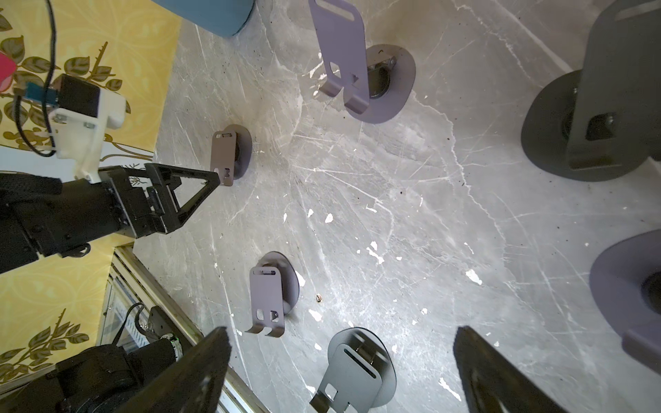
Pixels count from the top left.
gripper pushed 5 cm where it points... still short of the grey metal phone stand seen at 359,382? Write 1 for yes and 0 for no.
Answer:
1
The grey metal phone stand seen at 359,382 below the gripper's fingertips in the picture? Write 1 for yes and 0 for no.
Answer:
1
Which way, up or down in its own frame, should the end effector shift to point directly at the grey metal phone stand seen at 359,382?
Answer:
down
